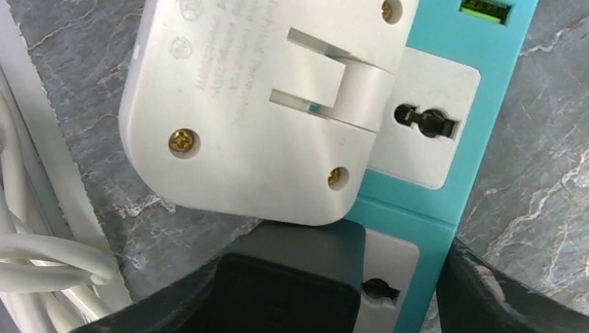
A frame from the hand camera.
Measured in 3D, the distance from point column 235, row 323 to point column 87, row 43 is 125 mm.
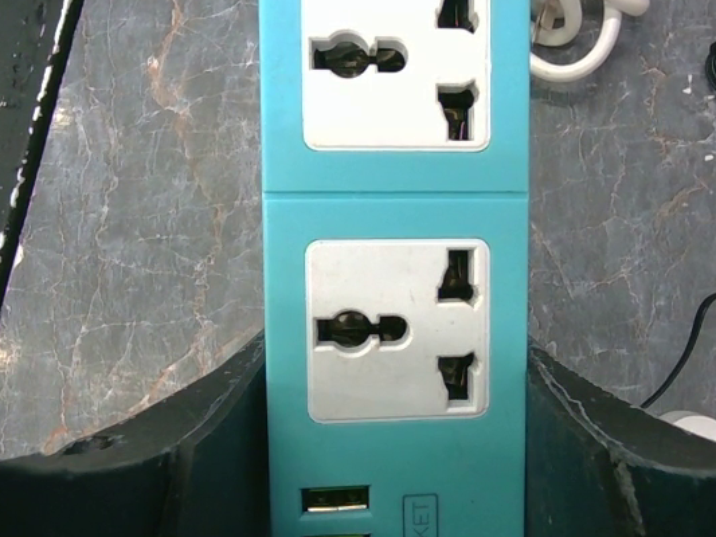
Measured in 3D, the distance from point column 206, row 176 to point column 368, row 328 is 185 mm.
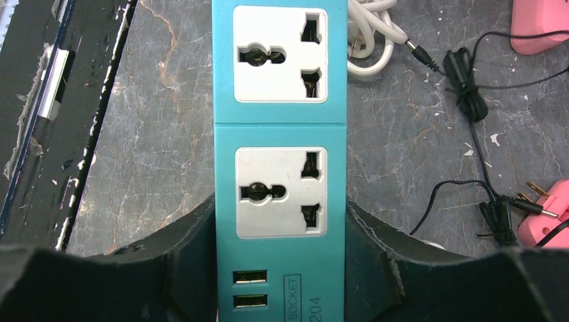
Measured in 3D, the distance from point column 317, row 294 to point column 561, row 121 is 272 mm.
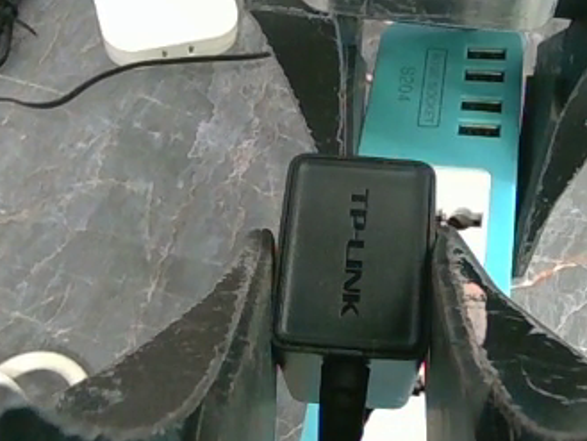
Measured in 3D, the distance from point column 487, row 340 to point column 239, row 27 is 320 mm.
